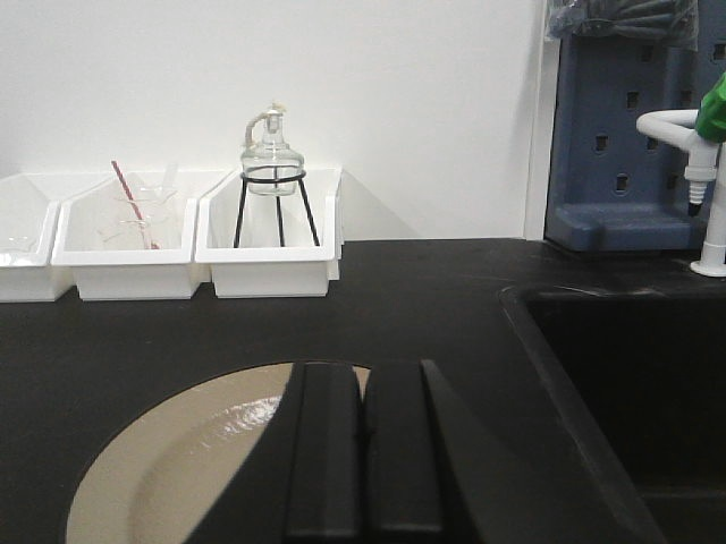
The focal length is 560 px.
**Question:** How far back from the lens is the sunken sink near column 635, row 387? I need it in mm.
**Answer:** 671

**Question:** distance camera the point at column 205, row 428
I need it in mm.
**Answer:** 362

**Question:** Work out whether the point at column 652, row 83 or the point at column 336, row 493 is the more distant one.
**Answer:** point at column 652, row 83

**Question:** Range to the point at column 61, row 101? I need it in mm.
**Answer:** 790

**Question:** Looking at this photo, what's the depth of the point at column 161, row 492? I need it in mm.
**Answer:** 319

